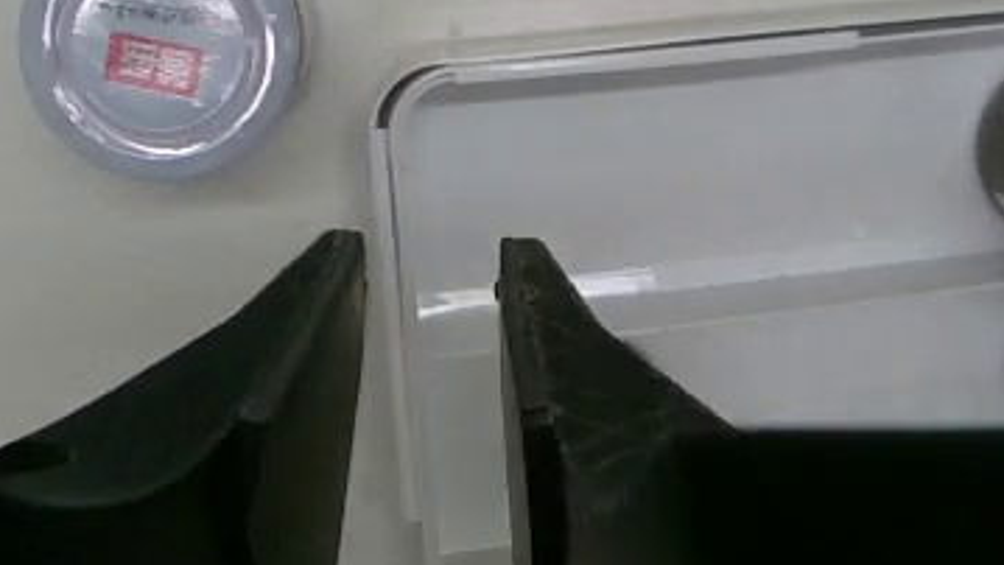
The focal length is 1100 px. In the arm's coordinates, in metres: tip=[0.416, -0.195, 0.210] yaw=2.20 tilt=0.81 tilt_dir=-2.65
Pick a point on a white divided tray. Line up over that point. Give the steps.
White divided tray: at (759, 202)
Going straight down, the gripper lands at: (379, 149)
Offset right in the picture ≈ 0.123 m
Offset up in the picture ≈ -0.023 m
Picture right, in the arm's axes = (cos(yaw), sin(yaw)) = (cos(2.20), sin(2.20)) = (-0.589, 0.808)
Picture up, in the arm's axes = (-sin(yaw), cos(yaw)) = (-0.808, -0.589)
Move = offset right × picture right + offset up × picture up = 0.123 × (-0.589, 0.808) + (-0.023) × (-0.808, -0.589) = (-0.054, 0.113) m
Target = tip + move = (0.416, -0.195) + (-0.054, 0.113) = (0.362, -0.082) m
Distance to move = √((-0.054)² + 0.113²) = 0.125 m
Lined up already (within 0.02 m)? 0.125 ≥ 0.02, so no
